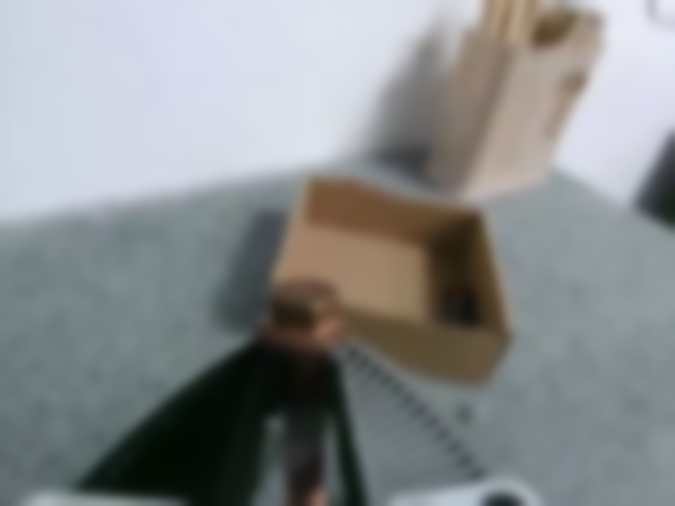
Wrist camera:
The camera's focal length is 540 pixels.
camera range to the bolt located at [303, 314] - 0.113 m
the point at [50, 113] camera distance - 0.384 m
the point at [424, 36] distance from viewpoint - 0.550 m
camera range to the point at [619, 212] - 0.599 m
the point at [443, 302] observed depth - 0.426 m
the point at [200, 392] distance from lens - 0.105 m
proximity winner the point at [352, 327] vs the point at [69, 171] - the point at [352, 327]
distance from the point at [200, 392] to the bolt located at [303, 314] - 0.026 m
